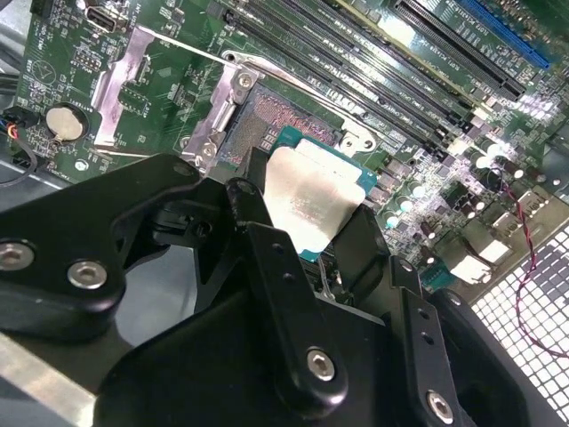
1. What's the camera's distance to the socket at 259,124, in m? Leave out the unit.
0.21
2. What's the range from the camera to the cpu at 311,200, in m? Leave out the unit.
0.14
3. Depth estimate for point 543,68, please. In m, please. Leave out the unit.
0.19
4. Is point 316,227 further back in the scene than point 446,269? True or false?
False.
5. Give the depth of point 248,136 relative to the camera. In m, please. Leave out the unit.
0.21
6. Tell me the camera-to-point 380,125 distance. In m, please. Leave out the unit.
0.21
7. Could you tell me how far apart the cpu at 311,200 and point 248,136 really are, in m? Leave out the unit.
0.08
